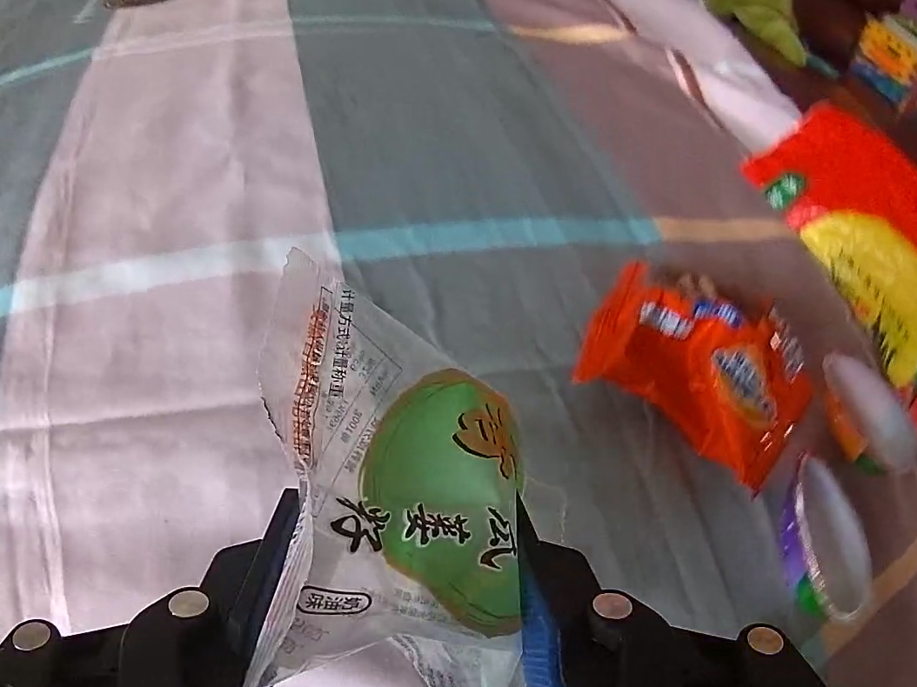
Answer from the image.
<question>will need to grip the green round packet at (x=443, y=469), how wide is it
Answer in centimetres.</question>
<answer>It's about 2.7 centimetres across.</answer>
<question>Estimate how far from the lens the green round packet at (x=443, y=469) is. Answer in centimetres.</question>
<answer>That's 9.5 centimetres.</answer>
